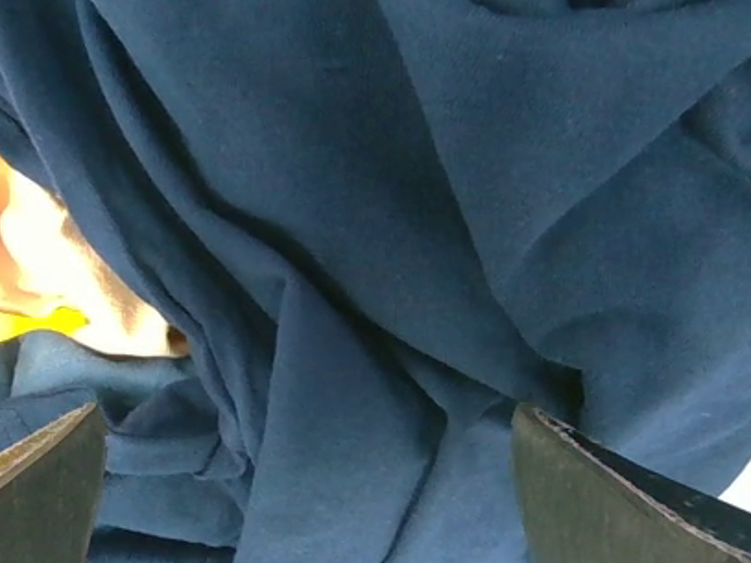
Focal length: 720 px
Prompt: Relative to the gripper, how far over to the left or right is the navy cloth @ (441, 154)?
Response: Right: 0.8 in

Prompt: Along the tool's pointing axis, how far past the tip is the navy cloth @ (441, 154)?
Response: 0.4 in

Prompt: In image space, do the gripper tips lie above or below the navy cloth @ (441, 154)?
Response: Below

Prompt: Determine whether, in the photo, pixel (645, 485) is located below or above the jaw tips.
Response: Below

